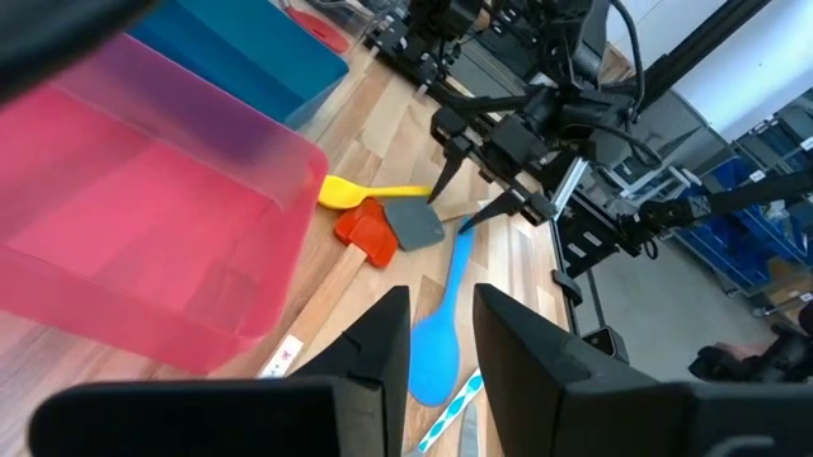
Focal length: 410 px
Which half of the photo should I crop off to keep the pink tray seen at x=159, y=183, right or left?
Right.
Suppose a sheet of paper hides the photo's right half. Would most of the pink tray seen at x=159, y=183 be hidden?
No.
